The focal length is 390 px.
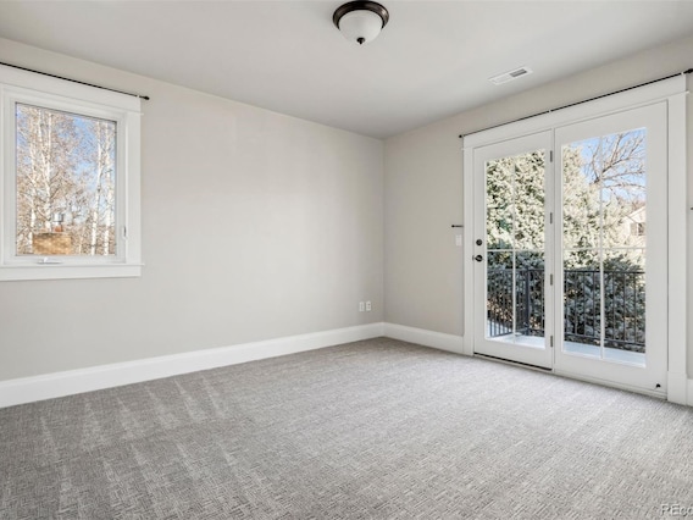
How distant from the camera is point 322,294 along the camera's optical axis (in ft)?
15.1

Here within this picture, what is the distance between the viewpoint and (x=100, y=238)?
323 centimetres

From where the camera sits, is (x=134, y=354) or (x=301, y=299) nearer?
(x=134, y=354)

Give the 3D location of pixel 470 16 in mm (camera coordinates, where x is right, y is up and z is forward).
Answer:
(787, 1546, 2473)

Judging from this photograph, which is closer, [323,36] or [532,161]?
[323,36]

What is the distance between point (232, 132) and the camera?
3851mm

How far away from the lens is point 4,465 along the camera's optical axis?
1.96 meters

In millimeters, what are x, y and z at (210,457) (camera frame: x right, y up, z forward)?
(-713, -1033, 2052)

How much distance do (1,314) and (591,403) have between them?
421 cm

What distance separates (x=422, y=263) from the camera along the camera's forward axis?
463 cm

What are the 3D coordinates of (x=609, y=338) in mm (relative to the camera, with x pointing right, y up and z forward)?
(2102, -629, 3106)

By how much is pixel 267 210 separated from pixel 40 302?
6.76ft

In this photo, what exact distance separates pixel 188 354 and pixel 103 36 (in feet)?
8.44

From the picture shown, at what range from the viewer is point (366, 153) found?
16.4ft

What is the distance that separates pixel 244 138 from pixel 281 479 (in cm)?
316

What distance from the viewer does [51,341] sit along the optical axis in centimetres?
294

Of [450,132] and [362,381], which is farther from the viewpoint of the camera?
[450,132]

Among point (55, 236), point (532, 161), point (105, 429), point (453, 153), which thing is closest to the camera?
point (105, 429)

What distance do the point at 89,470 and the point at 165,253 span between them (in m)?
1.92

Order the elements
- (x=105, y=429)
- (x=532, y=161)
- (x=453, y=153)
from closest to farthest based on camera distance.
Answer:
1. (x=105, y=429)
2. (x=532, y=161)
3. (x=453, y=153)

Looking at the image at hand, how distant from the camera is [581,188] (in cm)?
325

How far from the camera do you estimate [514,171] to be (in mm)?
3726

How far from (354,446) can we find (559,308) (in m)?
2.26
